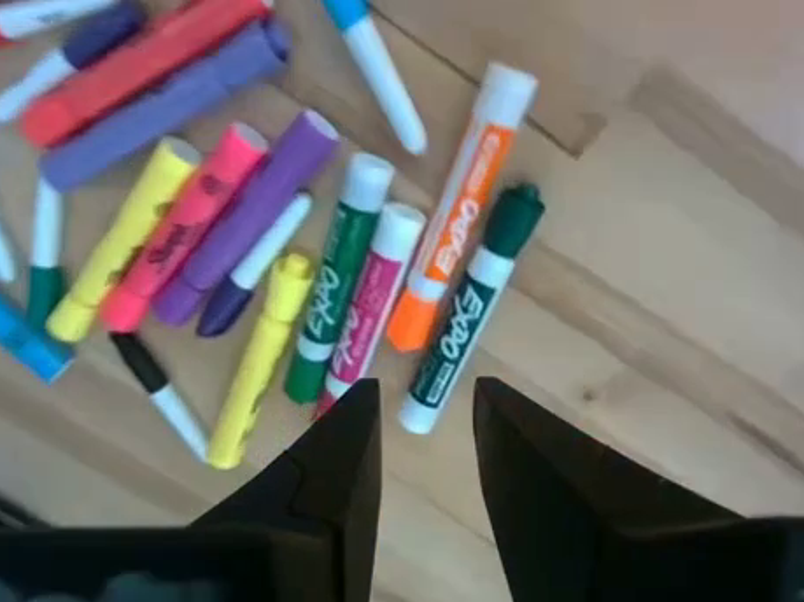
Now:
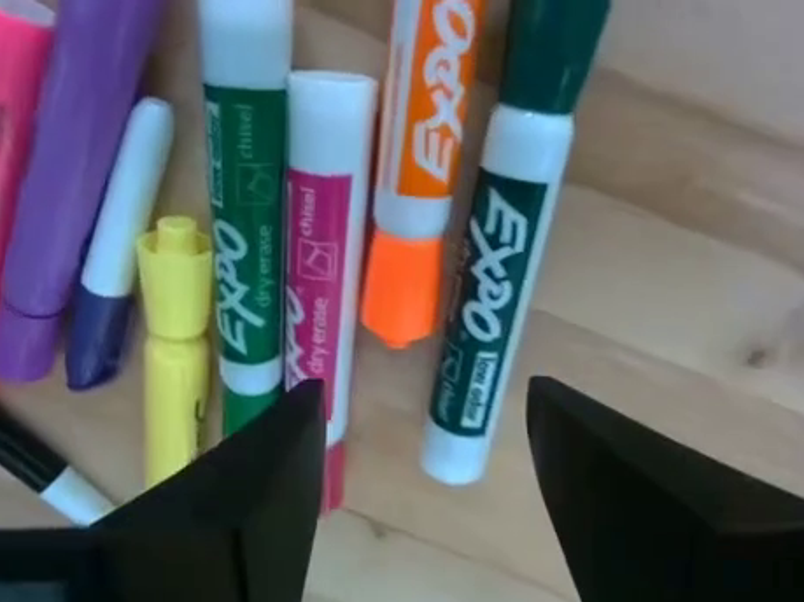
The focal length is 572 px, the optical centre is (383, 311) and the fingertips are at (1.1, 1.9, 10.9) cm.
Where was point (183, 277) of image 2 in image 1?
[295, 289]
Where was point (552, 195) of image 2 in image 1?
[497, 294]
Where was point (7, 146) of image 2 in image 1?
[221, 202]
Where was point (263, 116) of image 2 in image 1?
[365, 223]
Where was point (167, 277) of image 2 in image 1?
[286, 287]
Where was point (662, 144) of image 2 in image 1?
[557, 279]
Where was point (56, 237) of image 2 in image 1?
[228, 250]
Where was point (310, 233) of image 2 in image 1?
[374, 284]
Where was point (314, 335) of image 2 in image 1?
[360, 336]
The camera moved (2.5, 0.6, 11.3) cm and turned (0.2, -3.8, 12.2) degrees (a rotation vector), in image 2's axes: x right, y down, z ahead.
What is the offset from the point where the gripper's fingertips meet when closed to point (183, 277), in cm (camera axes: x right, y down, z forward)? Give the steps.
Match in image 1: (295, 289)
Lens distortion: small
Without the rotation = (295, 289) rotated by (-0.2, 3.8, -12.2) degrees = (331, 306)
Disparity in x = 331 - 183 = 148 px
Pixels from centre = 331 - 383 = -52 px
Depth = (focal length * move right - pixels from centre * move ahead) / disparity = (572 * 2.5 - (-52) * 11.3) / 148 = (1430 - (-587.6)) / 148 = 2017.6 / 148 = 13.6 cm
Right of the camera = (x - centre x) * depth / focal length = (183 - 383) * 13.6 / 572 = -4.8 cm
Down from the camera = (y - centre y) * depth / focal length = (277 - 311) * 13.6 / 572 = -0.8 cm
Offset = (right, down, depth) - fingertips = (-4.8, -0.8, 13.6) - (1.1, 1.9, 10.9) = (-5.9, -2.7, 2.7) cm
Between the fingers? no
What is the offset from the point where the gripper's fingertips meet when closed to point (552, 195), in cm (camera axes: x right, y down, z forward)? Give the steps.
Match in image 1: (497, 294)
Lens distortion: small
Without the rotation = (497, 294) rotated by (-0.2, 3.8, -12.2) degrees = (531, 268)
Disparity in y = 268 - 195 = 73 px
Pixels from centre = 268 - 311 = -43 px
Depth = (focal length * move down - pixels from centre * move ahead) / disparity = (572 * 0.6 - (-43) * 11.3) / 73 = (343.2 - (-485.9)) / 73 = 829.1 / 73 = 11.4 cm
Right of the camera = (x - centre x) * depth / focal length = (552 - 383) * 11.4 / 572 = 3.4 cm
Down from the camera = (y - centre y) * depth / focal length = (195 - 311) * 11.4 / 572 = -2.3 cm
Offset = (right, down, depth) - fingertips = (3.4, -2.3, 11.4) - (1.1, 1.9, 10.9) = (2.3, -4.2, 0.5) cm
Between the fingers? no
